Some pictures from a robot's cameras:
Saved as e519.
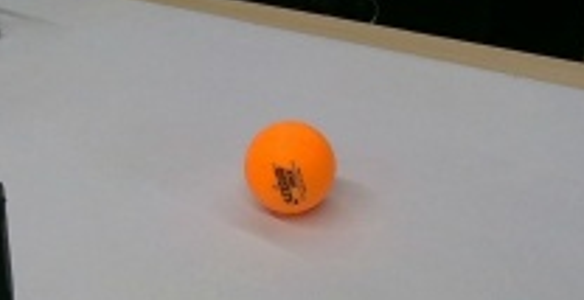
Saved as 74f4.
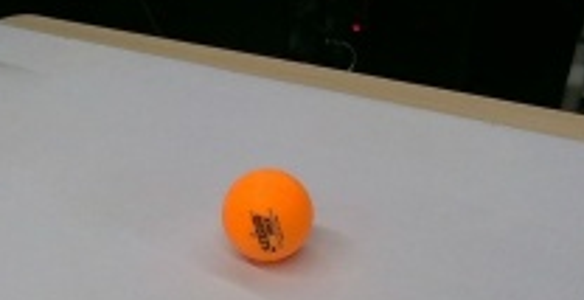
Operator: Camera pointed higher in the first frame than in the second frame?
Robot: no
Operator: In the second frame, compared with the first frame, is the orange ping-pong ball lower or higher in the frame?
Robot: lower
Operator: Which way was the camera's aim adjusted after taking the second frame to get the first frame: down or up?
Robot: down
